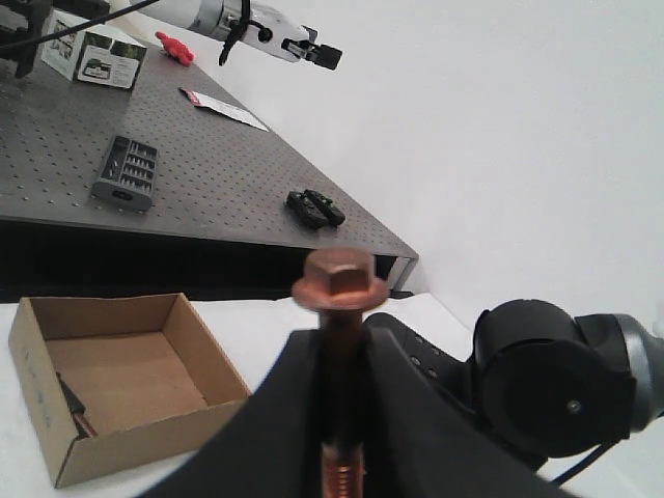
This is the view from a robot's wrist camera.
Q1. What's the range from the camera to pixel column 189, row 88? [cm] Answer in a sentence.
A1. Pixel column 189, row 88 is at a depth of 130.4 cm.

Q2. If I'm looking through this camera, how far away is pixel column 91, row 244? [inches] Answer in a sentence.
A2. Pixel column 91, row 244 appears at a camera distance of 21.8 in.

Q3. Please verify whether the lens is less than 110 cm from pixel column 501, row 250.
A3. yep

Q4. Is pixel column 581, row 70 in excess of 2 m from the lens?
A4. nope

